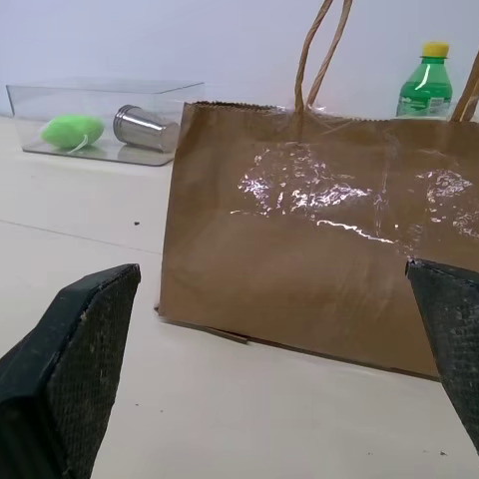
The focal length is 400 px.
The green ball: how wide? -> approx. 4.8 centimetres
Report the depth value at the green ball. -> approx. 58.2 centimetres
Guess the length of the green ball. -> approx. 9.3 centimetres
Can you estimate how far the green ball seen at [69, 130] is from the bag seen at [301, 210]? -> approx. 47.5 centimetres
